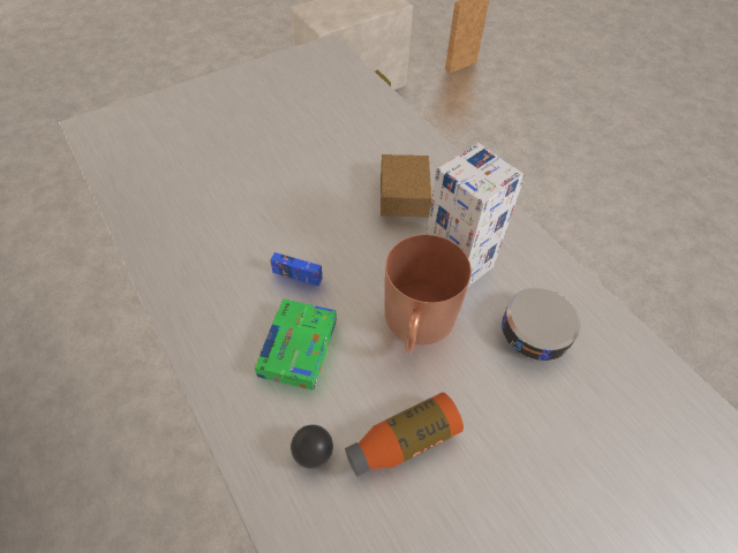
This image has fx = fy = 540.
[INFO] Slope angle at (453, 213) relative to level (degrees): 90
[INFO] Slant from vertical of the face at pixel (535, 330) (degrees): 90
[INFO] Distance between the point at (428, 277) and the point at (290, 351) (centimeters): 19.7
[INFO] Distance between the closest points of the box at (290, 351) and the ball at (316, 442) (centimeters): 4.8
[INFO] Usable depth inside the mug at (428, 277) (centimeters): 9.2
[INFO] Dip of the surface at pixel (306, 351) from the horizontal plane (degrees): 0
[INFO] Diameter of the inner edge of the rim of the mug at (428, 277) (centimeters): 9.2
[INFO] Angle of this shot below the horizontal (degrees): 54
